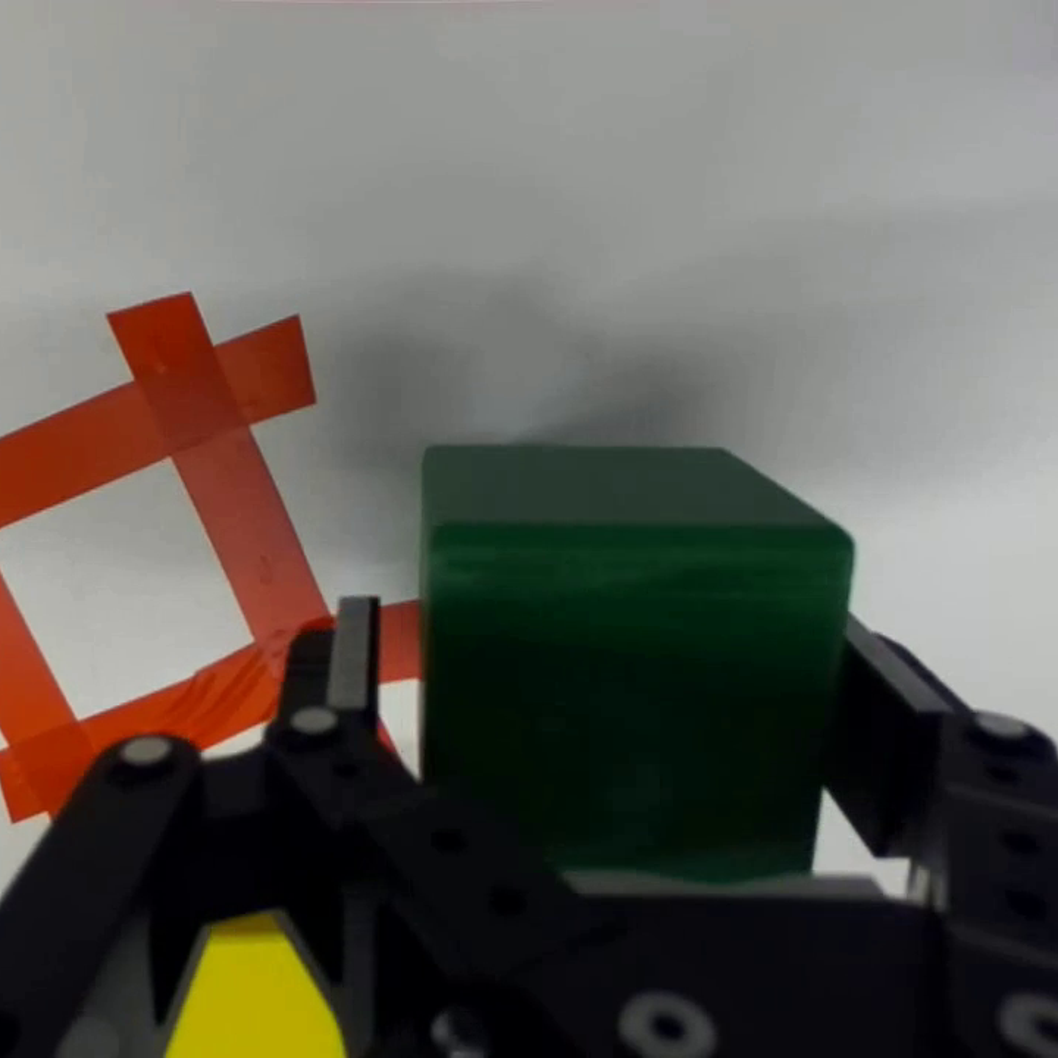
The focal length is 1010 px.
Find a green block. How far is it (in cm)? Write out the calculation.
Position in the image: (632, 575)
Edge pixels: (424, 657), (835, 669)
Size in the image = √((835 - 424)² + (669 - 657)²) = 411 px
Physical size ≈ 5.6 cm
Distance from the camera = focal length × physical size / size in the image = 1010 × 5.6 / 411 = 13.8 cm
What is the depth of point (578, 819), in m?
0.143
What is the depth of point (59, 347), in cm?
21.0
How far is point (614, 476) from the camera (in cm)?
16.3
